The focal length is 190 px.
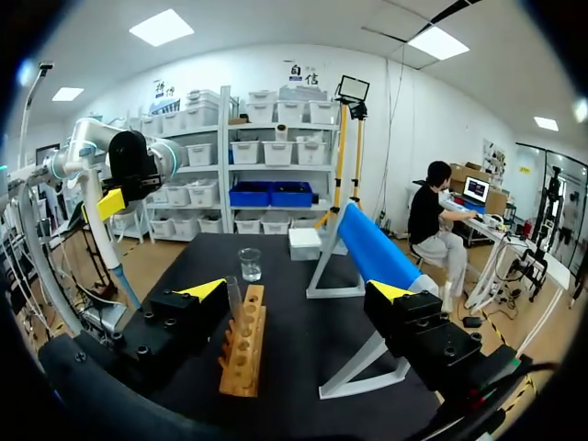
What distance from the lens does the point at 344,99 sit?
152.0cm

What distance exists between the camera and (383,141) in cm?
230.3

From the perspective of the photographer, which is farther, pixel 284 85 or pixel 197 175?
pixel 197 175

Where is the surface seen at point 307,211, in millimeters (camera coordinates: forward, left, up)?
(2390, -115, 35)

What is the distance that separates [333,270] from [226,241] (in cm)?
45.8

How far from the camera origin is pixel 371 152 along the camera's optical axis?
235.1cm

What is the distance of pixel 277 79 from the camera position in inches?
78.51

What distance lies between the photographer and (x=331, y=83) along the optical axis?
2038 mm

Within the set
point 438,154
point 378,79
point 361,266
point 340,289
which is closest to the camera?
point 361,266

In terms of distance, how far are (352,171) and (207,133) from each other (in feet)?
6.286

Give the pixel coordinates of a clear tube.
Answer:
(234, 296)

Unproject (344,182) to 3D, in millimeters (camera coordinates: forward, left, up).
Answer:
(2427, -605, 415)

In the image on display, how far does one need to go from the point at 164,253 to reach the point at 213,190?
1.018 meters

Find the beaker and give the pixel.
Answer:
[249, 263]

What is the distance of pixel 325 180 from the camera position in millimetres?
2474

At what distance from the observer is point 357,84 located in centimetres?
139.4

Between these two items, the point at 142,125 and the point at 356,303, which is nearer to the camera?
the point at 356,303

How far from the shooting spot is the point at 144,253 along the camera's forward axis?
1.844 meters

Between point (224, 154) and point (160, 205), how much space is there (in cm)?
107.9
